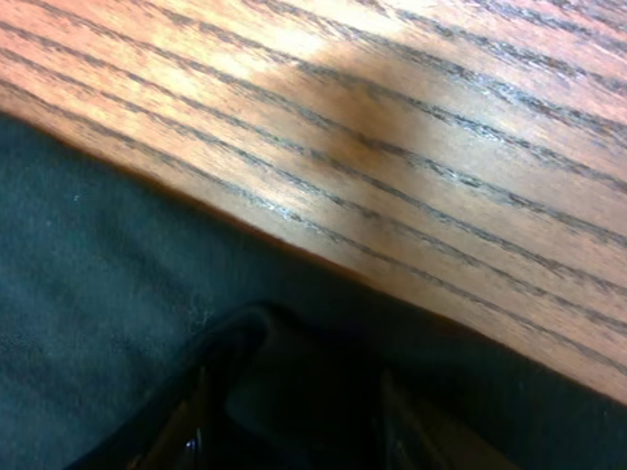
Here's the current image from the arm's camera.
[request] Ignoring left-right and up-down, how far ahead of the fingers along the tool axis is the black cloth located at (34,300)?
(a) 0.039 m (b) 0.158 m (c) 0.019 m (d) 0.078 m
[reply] c
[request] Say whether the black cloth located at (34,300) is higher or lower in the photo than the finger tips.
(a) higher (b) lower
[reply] a
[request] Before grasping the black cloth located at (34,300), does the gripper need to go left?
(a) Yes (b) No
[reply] a
